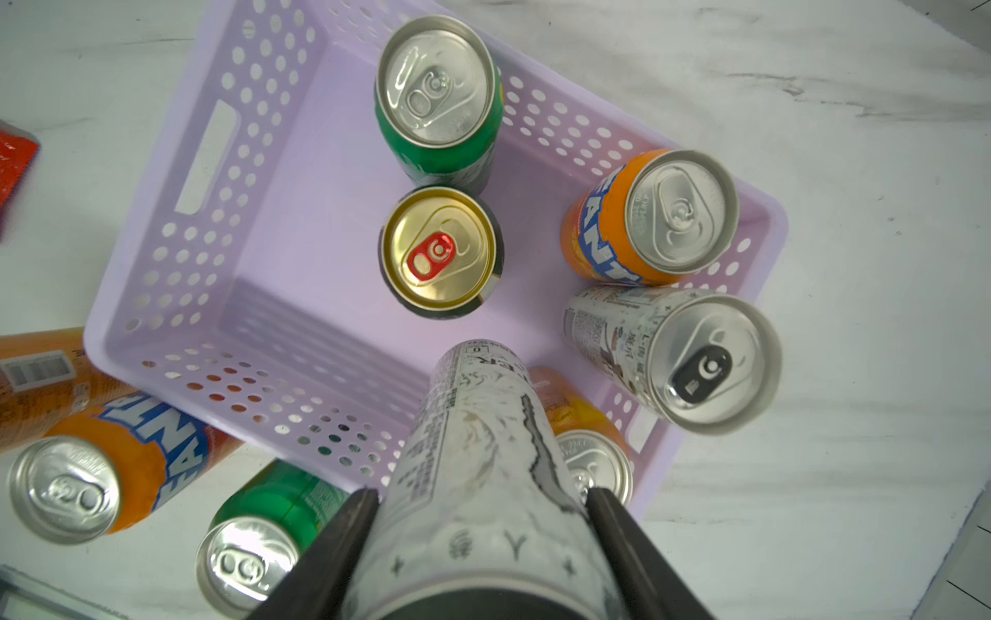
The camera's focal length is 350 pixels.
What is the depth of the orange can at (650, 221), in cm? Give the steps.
Real size ≈ 6.2 cm
Edges: (616, 169), (686, 276)
Size in pixels = sqrt((686 - 616)^2 + (276 - 169)^2) = 128 px
Distance from the camera = focal length * real size / size in pixels = 350 * 6.2 / 128 = 17.0 cm
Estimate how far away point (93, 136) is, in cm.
26.5
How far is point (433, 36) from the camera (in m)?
0.158
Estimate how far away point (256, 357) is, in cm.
27.6
